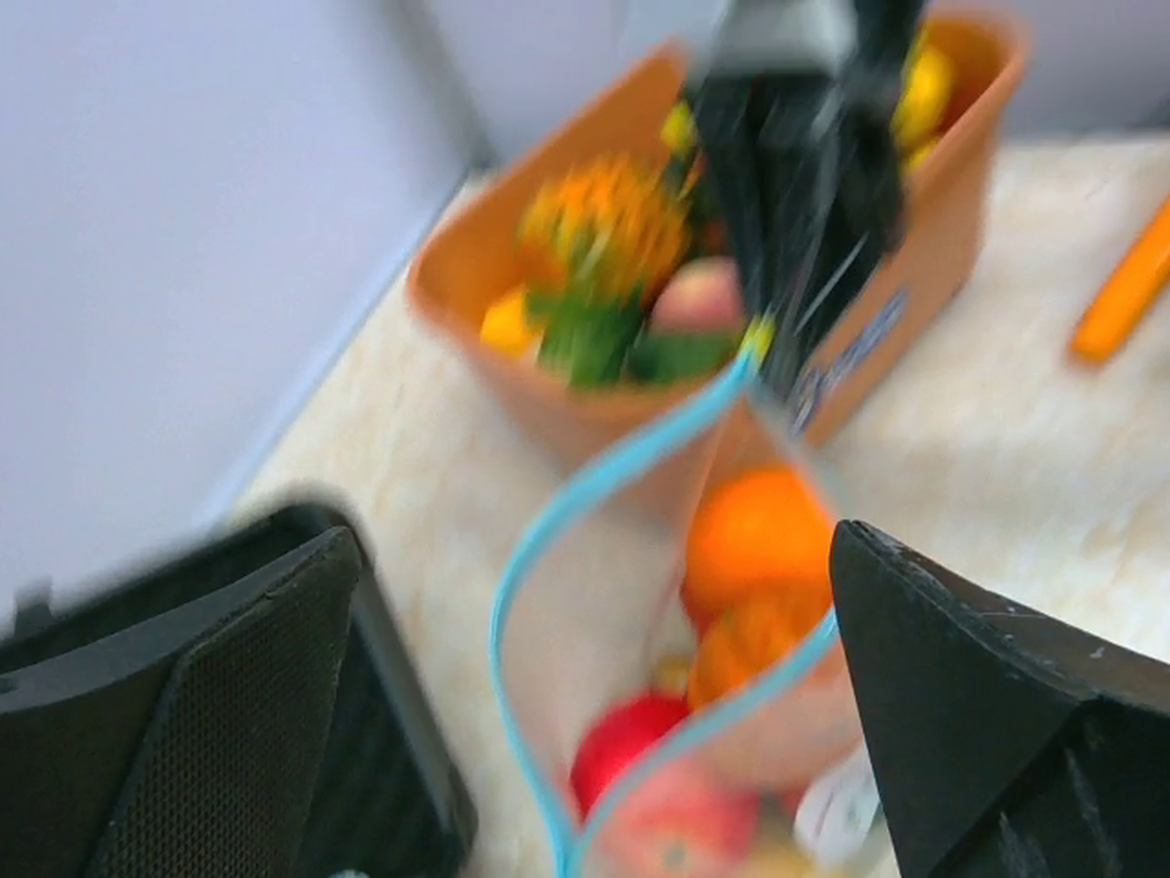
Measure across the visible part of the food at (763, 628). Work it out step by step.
Physical span ≈ 5.9 cm
Edge pixels: (688, 680), (816, 592)
Span in pixels = √((816 − 688)² + (680 − 592)²) = 155 px
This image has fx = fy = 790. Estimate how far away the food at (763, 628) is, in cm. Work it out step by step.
Distance from the camera = focal length × physical span ÷ span in pixels = 790 × 5.9 ÷ 155 = 30.1 cm
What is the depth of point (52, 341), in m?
0.592
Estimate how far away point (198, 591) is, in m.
0.419
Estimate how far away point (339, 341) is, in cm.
81.7
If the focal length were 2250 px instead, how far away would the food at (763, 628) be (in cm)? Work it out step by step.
Distance from the camera = focal length × physical span ÷ span in pixels = 2250 × 5.9 ÷ 155 = 85.6 cm
